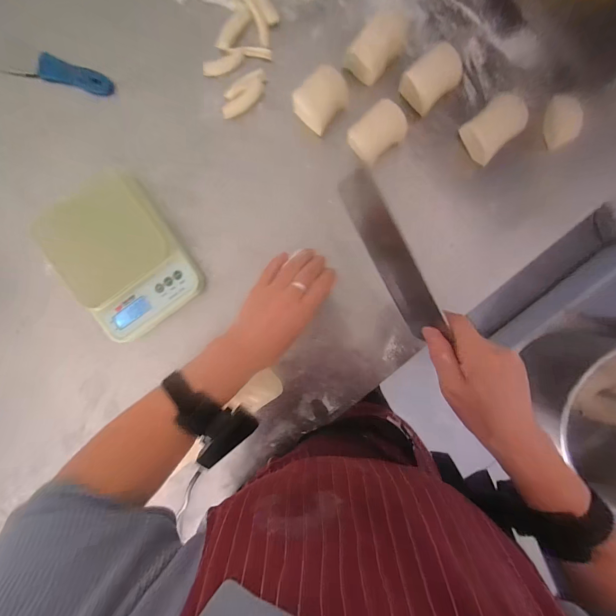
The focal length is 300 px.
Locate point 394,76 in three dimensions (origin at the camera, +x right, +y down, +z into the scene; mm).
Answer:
(114, -304, 395)

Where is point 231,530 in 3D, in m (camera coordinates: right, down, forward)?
(-0.052, 0.151, 0.204)

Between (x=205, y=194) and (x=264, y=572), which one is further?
(x=205, y=194)

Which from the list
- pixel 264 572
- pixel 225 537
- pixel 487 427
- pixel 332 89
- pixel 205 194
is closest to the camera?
pixel 264 572

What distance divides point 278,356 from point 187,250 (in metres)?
0.205

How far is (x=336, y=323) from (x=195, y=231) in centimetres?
23.6

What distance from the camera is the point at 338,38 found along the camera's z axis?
0.397 metres

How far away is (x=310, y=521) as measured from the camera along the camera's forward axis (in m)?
0.199

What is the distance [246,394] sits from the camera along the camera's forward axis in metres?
0.380

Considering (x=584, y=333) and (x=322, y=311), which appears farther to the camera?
(x=584, y=333)

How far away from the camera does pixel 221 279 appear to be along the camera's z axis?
418 millimetres

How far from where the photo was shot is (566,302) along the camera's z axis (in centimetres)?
113.2

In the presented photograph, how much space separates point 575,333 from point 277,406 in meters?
1.030

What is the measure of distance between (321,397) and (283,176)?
319mm

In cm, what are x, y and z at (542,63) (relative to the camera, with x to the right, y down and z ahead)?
(30.6, -31.9, 39.2)

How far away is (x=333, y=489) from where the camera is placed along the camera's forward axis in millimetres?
232

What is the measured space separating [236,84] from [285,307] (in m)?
0.308

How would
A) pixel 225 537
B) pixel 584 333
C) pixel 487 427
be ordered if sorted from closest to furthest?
pixel 225 537 < pixel 487 427 < pixel 584 333

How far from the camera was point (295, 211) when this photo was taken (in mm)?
433

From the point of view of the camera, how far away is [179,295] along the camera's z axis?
1.298 ft

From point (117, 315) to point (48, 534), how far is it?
0.861ft

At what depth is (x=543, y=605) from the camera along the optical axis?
0.168 meters
